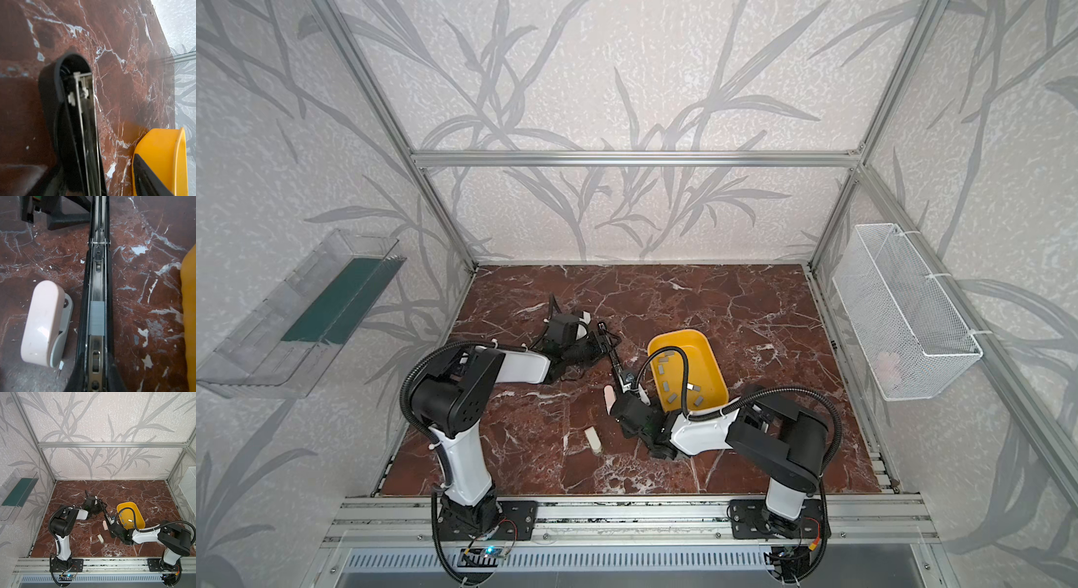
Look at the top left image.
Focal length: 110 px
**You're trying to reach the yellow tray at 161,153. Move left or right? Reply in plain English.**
I'd say right.

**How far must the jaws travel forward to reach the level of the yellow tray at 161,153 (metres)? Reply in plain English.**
0.050 metres forward.

